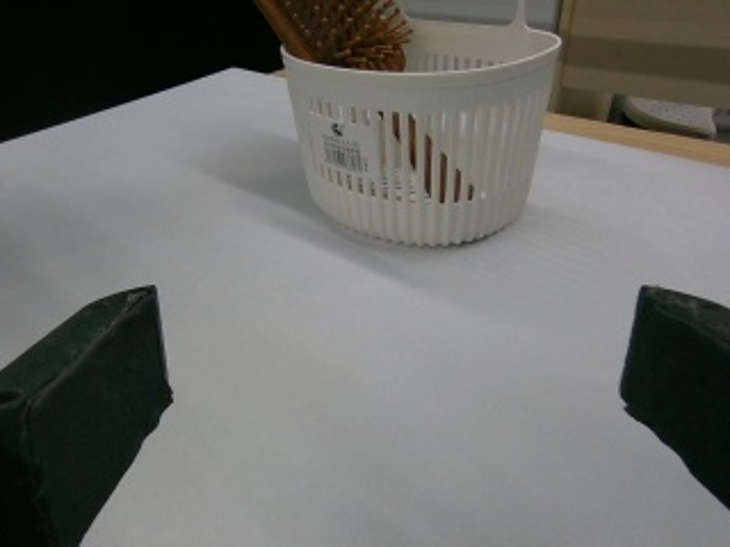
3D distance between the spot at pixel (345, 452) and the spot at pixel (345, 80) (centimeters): 17
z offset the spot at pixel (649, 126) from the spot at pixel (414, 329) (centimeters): 151
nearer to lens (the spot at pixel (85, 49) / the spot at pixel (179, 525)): spot at pixel (179, 525)
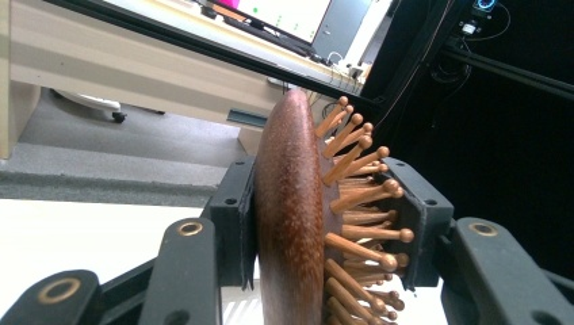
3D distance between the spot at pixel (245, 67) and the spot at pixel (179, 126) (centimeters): 110
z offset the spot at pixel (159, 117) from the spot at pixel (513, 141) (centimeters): 82
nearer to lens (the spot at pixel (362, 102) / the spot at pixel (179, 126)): spot at pixel (362, 102)
